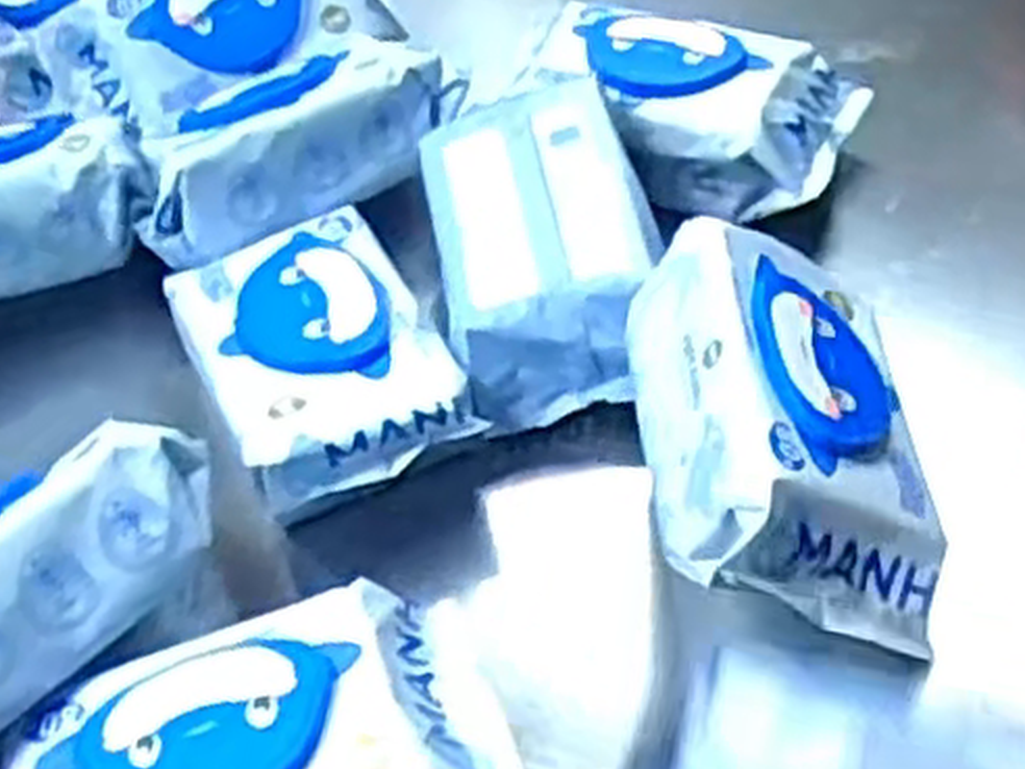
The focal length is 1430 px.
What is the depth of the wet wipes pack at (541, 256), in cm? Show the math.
Endpoints: (495, 101), (592, 406)
Physical size ≈ 17.1 cm
Size in pixels = sqrt((592 - 495)^2 + (406 - 101)^2) = 320 px
Distance from the camera = focal length * physical size / size in pixels = 1430 * 17.1 / 320 = 76.4 cm
